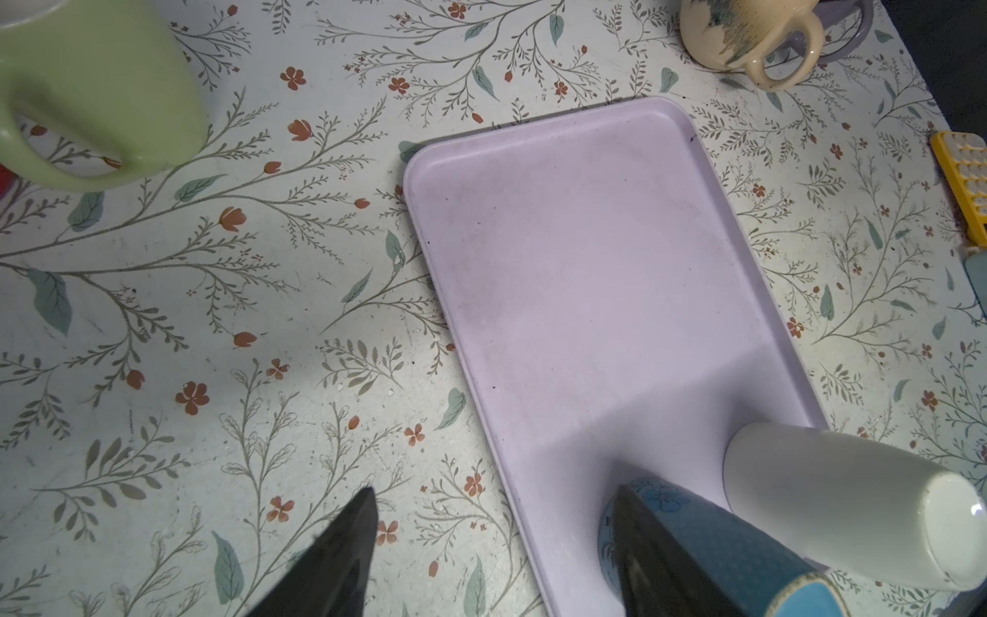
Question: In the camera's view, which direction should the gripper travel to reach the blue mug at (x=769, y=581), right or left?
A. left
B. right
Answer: B

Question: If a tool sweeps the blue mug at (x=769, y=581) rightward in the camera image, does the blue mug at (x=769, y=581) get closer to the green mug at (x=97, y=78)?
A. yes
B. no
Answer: B

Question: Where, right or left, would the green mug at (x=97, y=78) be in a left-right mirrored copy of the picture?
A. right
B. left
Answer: A

